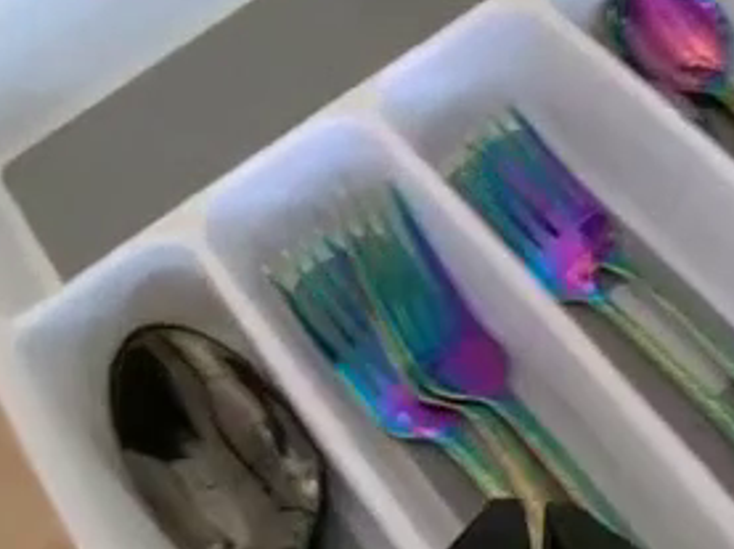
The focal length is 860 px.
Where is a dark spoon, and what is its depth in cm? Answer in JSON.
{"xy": [223, 460], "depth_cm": 21.5}
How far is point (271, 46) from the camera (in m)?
0.313
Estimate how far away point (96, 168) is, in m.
0.303
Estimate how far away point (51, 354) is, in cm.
23.1
